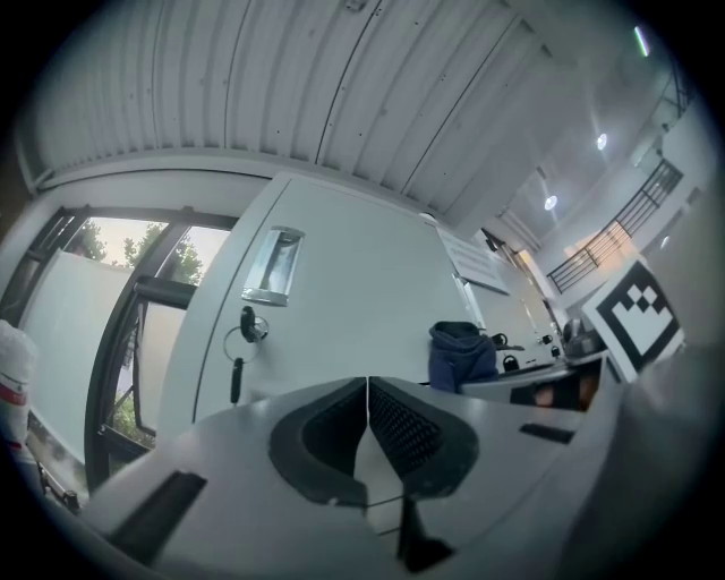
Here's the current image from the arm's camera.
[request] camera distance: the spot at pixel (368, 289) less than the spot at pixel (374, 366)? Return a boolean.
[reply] false
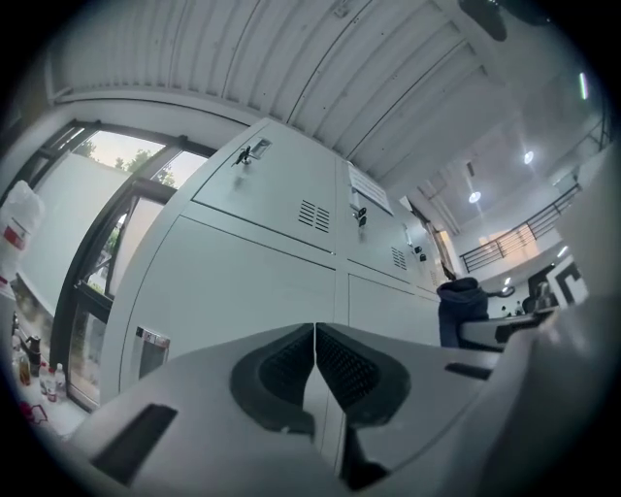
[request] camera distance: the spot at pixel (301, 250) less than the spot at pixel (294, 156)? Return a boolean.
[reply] true
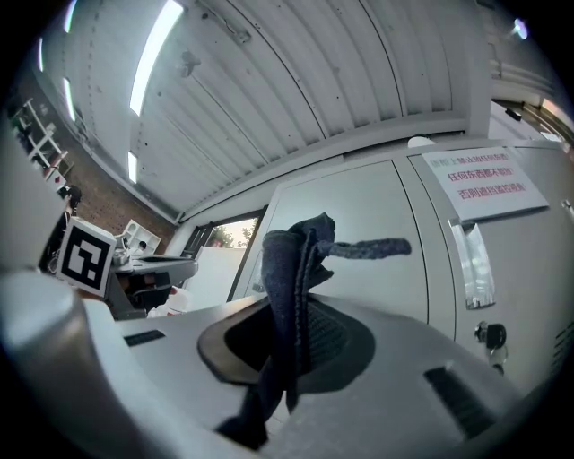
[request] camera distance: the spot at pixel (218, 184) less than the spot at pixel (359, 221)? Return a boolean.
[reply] false
